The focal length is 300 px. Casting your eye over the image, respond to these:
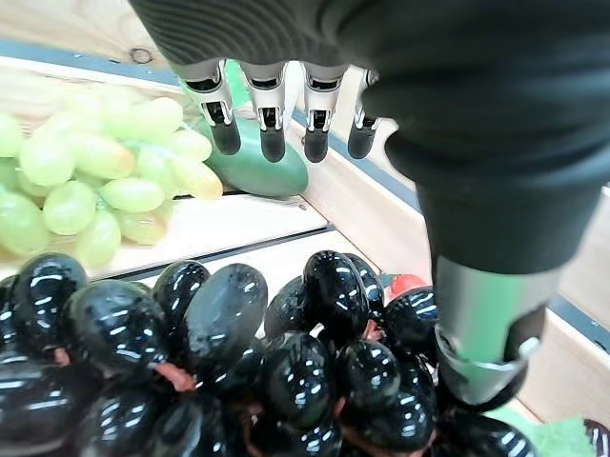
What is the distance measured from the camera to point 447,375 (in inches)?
3.26

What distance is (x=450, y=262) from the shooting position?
0.068m

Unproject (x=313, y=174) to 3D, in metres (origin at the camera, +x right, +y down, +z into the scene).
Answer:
(0.003, -0.099, 0.414)

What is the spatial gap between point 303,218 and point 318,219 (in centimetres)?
2.3

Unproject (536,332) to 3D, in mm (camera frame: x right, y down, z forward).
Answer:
(54, 21, 72)

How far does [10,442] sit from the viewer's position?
0.236ft

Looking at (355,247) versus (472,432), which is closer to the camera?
(472,432)

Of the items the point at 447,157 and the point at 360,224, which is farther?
the point at 360,224

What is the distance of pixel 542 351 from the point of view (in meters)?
0.256

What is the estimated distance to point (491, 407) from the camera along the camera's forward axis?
0.085 meters

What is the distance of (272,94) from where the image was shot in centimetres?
13.7

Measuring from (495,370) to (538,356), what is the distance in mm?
245

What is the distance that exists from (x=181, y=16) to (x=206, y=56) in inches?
0.55

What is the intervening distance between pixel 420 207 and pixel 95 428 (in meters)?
0.095

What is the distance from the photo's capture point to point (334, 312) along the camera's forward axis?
0.090 meters

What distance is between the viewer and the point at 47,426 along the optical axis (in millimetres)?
73

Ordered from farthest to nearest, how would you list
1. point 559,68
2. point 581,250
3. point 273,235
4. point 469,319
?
point 273,235 → point 581,250 → point 469,319 → point 559,68
